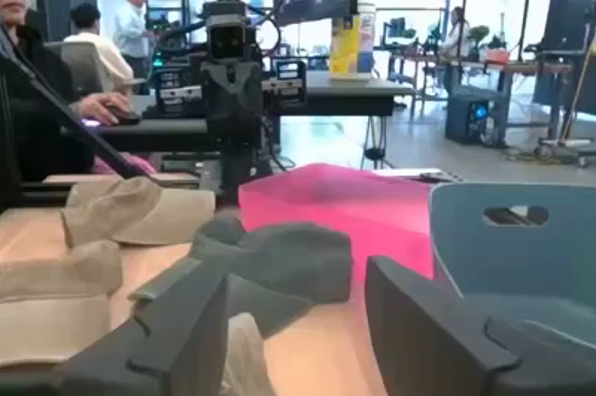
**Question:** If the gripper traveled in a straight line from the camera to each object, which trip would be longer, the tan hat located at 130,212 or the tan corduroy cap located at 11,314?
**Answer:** the tan hat

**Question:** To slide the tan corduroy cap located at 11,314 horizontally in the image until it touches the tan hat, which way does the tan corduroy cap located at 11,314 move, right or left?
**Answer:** right

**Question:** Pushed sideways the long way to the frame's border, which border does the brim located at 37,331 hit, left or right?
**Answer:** right

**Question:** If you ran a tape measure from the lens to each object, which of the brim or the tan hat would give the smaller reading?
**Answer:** the brim

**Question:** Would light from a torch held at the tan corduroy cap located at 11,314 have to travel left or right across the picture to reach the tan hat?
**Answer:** right

